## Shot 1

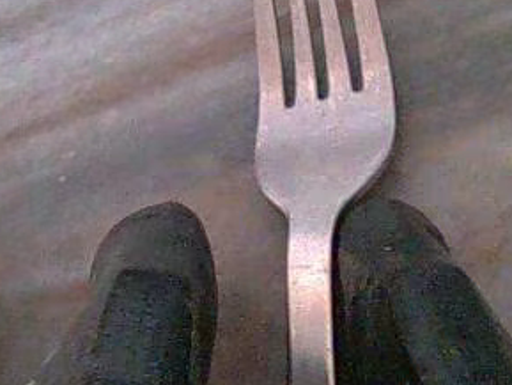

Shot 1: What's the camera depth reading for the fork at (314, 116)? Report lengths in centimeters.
11.6 cm.
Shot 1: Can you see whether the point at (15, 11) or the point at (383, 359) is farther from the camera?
The point at (15, 11).
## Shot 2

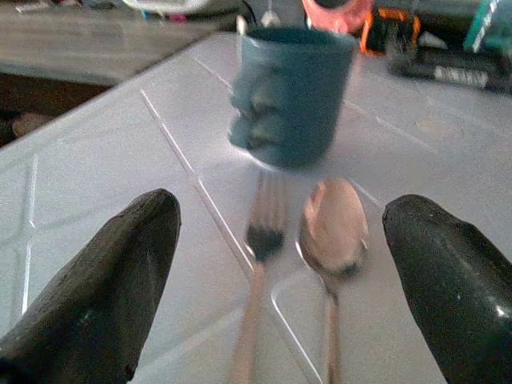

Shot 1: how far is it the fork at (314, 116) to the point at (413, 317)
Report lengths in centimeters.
4.9 cm.
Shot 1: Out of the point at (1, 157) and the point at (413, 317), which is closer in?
The point at (413, 317).
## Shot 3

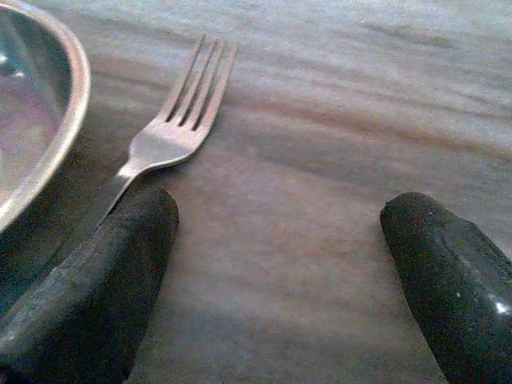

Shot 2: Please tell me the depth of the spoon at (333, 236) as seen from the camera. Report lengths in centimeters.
16.9 cm.
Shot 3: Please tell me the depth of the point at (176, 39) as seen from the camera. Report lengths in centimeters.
15.5 cm.
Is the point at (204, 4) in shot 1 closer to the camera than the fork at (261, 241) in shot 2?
Yes.
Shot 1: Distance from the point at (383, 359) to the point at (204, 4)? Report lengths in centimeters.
9.0 cm.
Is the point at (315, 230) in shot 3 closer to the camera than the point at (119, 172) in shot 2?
Yes.
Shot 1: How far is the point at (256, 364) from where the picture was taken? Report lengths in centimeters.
9.7 cm.
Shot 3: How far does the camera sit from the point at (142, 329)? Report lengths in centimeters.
7.1 cm.
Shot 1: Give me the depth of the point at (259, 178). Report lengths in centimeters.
11.4 cm.
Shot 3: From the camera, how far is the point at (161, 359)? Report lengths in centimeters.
7.9 cm.
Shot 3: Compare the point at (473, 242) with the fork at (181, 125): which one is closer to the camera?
The point at (473, 242).
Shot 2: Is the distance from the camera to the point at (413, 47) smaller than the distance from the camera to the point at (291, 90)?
No.
